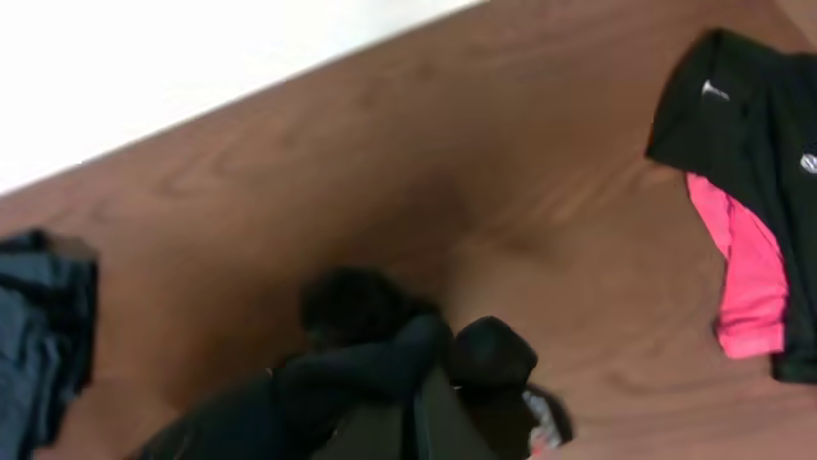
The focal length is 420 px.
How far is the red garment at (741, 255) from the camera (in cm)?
45.4
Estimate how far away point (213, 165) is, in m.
0.61
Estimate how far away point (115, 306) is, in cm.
57.5
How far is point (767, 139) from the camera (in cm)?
47.1
